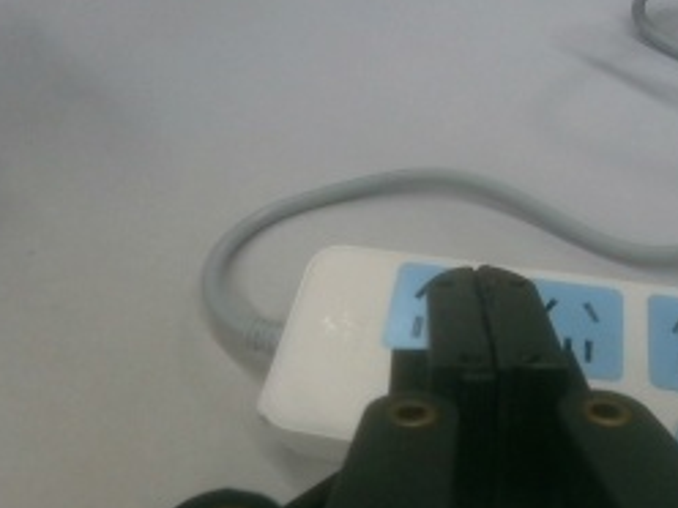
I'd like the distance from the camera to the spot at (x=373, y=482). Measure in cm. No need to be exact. 6 cm.
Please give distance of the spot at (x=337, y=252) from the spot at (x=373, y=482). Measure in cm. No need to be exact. 16 cm.
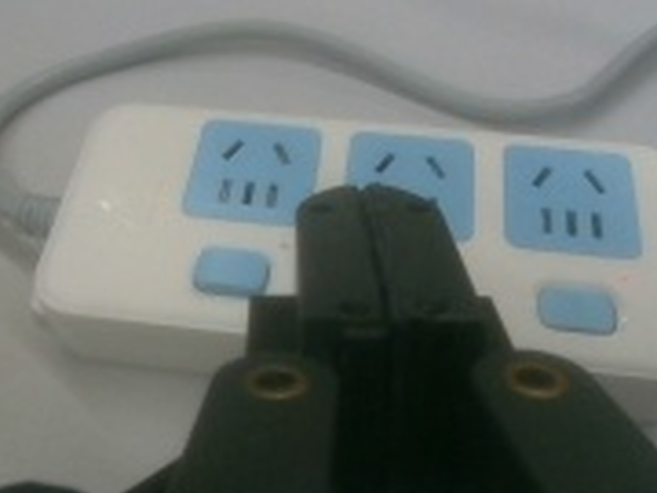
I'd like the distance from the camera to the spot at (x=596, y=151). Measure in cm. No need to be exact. 22 cm.
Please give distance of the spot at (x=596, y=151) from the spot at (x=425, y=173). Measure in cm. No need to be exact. 5 cm.
